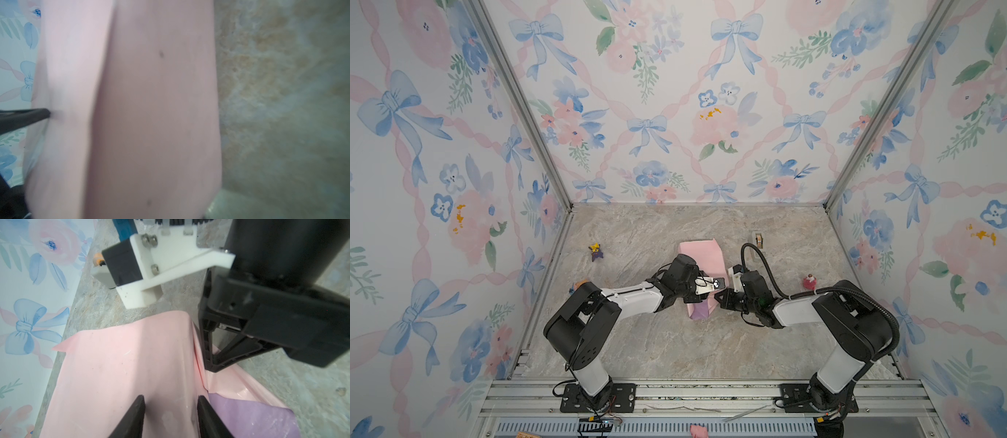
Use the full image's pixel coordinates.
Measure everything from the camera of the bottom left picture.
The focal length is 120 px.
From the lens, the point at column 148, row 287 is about 9.1cm away.
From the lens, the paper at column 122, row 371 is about 11.7cm away.
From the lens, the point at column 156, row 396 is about 9.3cm away.
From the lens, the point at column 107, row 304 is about 30.2cm away.
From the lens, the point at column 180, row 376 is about 8.8cm away.
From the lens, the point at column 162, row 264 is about 8.9cm away.
